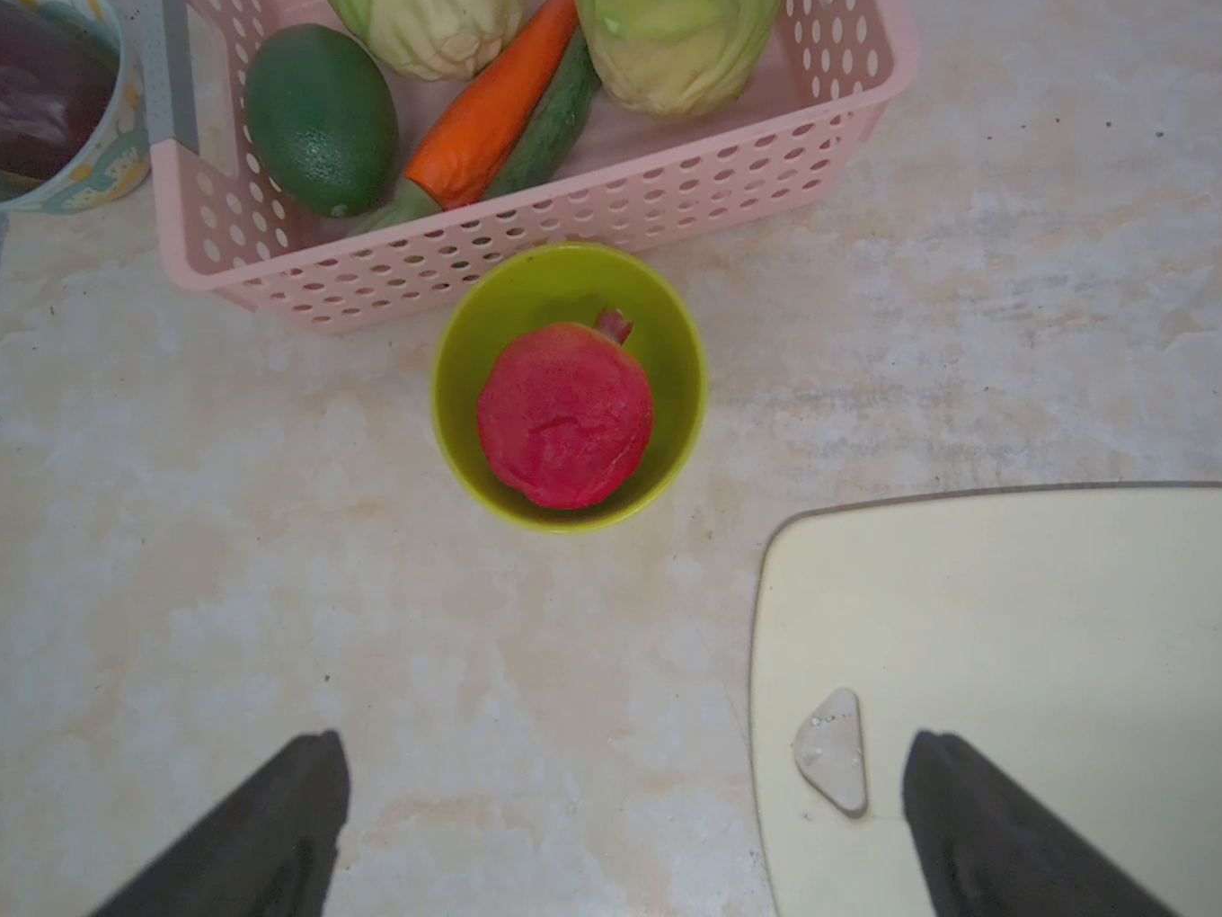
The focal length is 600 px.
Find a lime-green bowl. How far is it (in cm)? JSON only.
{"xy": [559, 281], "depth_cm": 26.1}
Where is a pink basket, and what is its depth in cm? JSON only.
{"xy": [654, 181], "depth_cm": 23.6}
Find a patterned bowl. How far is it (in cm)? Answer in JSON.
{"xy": [103, 173], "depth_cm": 29.7}
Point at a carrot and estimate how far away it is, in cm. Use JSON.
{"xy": [463, 150], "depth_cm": 28.1}
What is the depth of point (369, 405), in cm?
29.4
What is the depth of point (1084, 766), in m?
0.238
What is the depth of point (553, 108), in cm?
29.0
